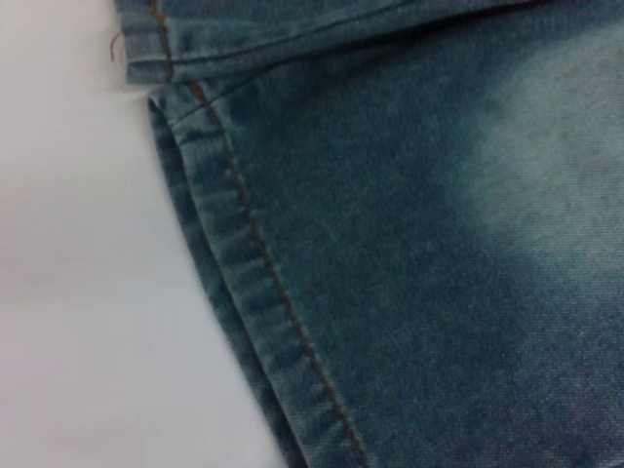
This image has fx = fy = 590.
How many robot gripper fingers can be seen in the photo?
There are zero gripper fingers in view.
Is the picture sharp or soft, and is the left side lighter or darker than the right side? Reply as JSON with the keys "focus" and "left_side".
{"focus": "soft", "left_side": "lighter"}
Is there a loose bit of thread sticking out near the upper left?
Yes, there is.
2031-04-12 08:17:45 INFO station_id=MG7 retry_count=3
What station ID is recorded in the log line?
The station ID recorded is MG7.
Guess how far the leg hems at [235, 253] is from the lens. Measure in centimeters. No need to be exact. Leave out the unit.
20
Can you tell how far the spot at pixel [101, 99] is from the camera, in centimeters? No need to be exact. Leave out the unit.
21
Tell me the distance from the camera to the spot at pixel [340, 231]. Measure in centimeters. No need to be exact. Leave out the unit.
20
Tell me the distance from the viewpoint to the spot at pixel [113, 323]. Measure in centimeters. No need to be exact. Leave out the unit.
20
